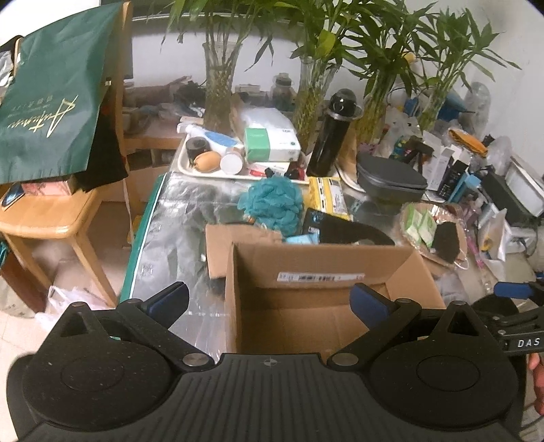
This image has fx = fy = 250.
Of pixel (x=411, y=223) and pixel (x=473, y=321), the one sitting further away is pixel (x=411, y=223).
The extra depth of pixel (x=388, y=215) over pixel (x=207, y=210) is ten centimetres.
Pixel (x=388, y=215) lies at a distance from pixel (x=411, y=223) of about seven centimetres.
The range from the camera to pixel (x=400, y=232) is fifty-nine centimetres.
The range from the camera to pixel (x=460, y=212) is fifty-eight centimetres.
